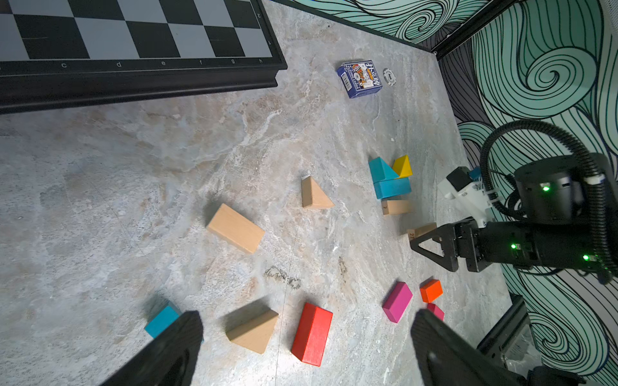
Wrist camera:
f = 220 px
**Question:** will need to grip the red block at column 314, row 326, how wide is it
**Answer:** 1.5 inches

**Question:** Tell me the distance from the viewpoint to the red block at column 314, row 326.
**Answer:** 10.6 inches

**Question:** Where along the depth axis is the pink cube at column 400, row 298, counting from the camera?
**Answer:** 14.4 inches

